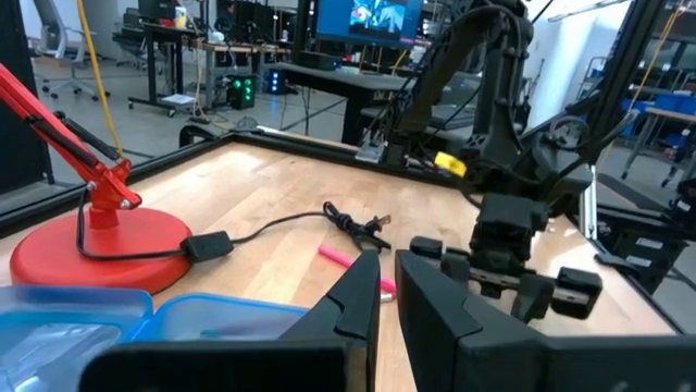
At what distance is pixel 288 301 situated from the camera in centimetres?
35.0

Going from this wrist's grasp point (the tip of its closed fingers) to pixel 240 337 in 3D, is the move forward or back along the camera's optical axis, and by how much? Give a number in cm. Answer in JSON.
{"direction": "forward", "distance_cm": 17.6}

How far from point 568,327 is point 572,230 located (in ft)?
1.064

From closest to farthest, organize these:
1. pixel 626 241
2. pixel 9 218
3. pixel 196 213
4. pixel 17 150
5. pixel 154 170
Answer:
pixel 9 218 → pixel 196 213 → pixel 154 170 → pixel 626 241 → pixel 17 150

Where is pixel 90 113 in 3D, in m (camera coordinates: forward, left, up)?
(3.311, 2.471, 0.813)

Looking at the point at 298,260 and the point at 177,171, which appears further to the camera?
the point at 177,171

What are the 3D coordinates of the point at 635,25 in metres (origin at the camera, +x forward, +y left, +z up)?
(0.592, -0.484, 0.295)

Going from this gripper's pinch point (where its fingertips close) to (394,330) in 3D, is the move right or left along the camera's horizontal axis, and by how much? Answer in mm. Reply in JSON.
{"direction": "right", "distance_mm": 31}

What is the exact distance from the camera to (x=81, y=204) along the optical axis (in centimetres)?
34.7

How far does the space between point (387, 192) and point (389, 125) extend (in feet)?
0.515

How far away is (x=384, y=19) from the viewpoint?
4.382ft

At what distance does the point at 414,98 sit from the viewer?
2.131 feet

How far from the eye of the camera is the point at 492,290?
38.1cm

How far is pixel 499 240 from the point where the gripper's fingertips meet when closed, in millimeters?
299

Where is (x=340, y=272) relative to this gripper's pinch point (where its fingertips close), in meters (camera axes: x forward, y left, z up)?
(0.300, 0.022, -0.066)

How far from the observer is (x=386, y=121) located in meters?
0.738

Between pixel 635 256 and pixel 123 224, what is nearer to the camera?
pixel 123 224

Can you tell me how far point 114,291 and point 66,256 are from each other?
7.1 centimetres

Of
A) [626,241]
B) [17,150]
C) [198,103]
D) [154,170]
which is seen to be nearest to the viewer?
[154,170]

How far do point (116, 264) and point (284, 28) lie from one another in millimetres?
5387

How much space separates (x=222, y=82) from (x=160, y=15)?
90.1cm

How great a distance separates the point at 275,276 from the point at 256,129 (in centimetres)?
54.5

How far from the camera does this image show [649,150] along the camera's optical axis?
447.1cm

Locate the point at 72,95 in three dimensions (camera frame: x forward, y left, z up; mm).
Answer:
(3788, 3030, 1132)

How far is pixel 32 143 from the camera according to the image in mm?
1942

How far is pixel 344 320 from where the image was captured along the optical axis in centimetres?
6.3

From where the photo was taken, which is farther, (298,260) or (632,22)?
(632,22)
